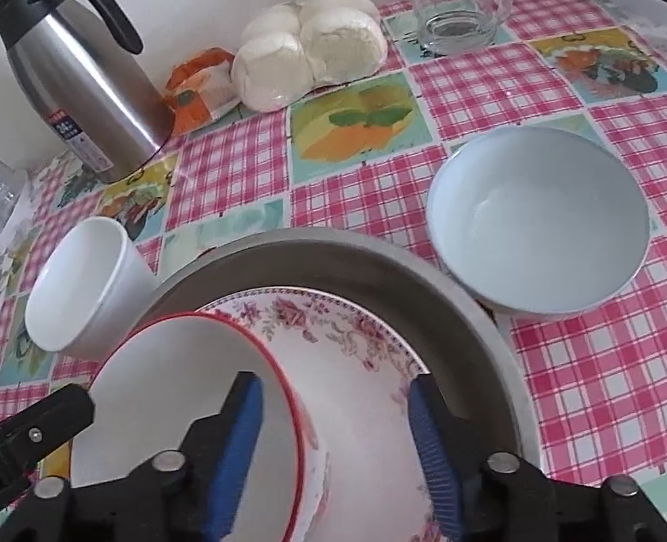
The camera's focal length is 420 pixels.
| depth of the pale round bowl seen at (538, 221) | 0.207 metres |
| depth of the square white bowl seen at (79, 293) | 0.313 metres |
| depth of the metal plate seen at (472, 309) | 0.155 metres |
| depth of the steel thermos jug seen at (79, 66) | 0.331 metres |
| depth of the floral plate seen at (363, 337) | 0.176 metres |
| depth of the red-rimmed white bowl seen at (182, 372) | 0.163 metres |
